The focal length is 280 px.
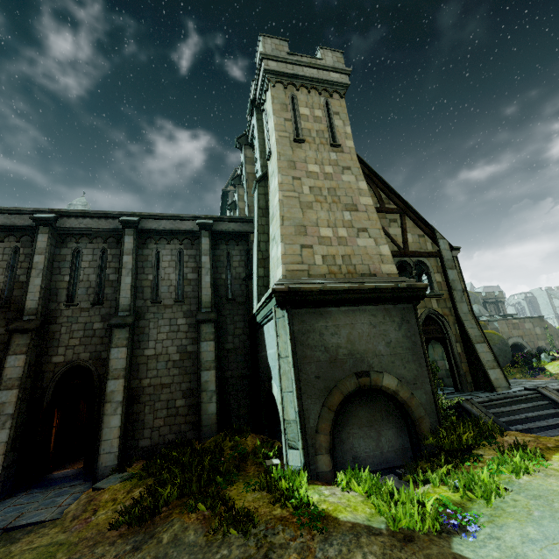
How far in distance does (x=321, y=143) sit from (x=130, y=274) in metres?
9.69

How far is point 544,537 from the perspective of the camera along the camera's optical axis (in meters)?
4.37

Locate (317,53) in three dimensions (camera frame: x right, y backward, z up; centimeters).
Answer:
(181, -1323, 1071)

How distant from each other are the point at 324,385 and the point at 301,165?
26.4ft

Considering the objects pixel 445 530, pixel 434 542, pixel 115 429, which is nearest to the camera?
pixel 434 542

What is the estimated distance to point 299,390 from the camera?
749 cm

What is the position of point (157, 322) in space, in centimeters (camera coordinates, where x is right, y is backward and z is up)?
(-521, -1197, -184)

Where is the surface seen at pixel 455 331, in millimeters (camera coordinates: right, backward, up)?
(8168, -13021, -2408)

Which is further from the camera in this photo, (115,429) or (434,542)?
(115,429)

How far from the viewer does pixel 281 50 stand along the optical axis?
12.3m

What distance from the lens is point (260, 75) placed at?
1240 cm

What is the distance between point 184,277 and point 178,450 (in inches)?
270

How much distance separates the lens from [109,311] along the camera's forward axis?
38.3 ft

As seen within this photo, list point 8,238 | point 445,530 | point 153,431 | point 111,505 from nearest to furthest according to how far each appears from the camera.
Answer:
point 445,530
point 111,505
point 153,431
point 8,238

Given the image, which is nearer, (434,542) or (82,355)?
(434,542)

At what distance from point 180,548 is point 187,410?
6378mm

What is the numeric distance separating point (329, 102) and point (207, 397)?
43.8 ft

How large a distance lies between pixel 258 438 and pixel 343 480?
162 inches

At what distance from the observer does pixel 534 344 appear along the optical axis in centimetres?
3661

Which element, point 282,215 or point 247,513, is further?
point 282,215

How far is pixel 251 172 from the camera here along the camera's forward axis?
15307 millimetres

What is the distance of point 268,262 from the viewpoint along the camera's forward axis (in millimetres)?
11023

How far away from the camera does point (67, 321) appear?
11.2 metres
